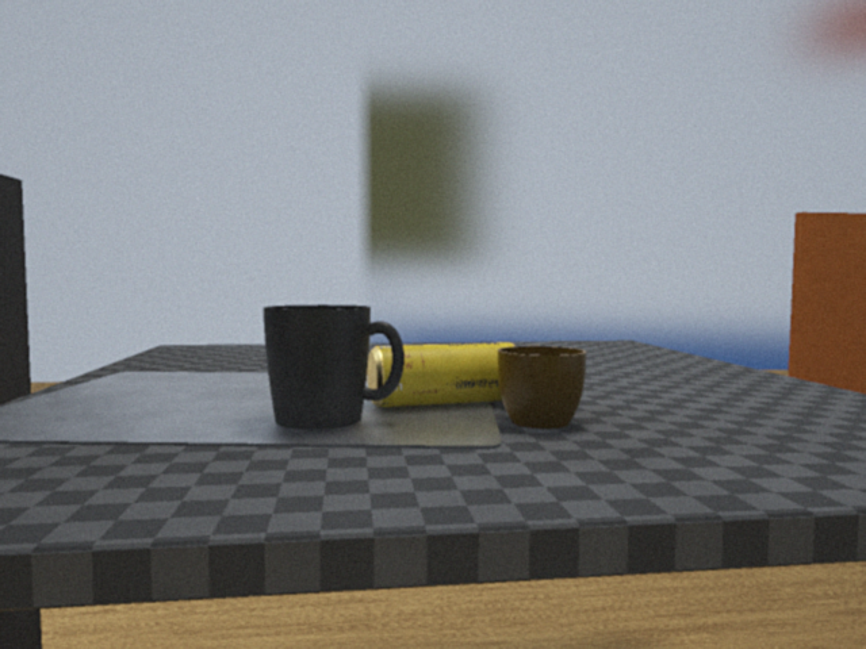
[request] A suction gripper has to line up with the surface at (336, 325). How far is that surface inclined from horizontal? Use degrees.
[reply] 88 degrees
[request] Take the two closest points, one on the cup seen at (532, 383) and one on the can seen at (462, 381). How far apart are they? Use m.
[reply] 0.024 m
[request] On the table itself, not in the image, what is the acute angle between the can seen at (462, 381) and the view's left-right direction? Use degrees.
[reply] 16 degrees
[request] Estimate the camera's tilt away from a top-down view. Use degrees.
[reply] 86 degrees
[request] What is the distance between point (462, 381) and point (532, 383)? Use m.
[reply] 0.090 m
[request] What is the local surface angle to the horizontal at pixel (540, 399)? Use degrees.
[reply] 78 degrees
